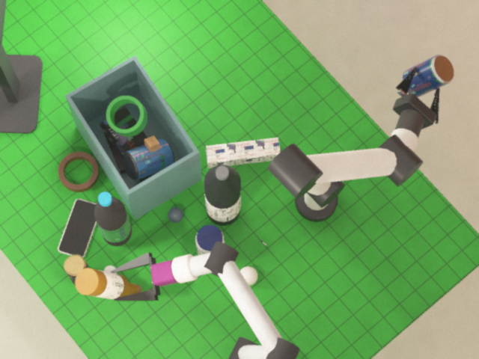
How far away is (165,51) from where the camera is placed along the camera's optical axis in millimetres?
3160

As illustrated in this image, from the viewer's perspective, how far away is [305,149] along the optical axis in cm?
307.9

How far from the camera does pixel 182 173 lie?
2.91 metres

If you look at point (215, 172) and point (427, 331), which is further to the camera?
point (427, 331)

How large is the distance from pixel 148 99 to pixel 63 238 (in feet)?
1.37

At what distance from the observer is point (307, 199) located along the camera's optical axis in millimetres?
2958

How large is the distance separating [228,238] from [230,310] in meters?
0.18

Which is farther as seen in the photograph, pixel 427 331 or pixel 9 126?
pixel 427 331

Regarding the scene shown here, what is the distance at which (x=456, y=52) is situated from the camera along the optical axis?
12.996ft

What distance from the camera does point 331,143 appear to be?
10.116 feet

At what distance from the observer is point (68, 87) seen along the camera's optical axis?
312.7cm

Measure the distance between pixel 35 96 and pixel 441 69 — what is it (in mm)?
1060

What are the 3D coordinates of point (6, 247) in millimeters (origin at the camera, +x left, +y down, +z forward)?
(591, 173, 2995)

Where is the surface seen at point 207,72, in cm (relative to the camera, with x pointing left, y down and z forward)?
(8.5, -28.5, 314.3)

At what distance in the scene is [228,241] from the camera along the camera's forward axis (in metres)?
3.00

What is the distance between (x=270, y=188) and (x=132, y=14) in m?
0.61

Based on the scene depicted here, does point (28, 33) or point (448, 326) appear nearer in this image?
point (28, 33)

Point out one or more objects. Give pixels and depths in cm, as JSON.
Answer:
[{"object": "bottle", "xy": [222, 194], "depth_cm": 278.2}, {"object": "phone", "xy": [78, 229], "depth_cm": 300.2}]
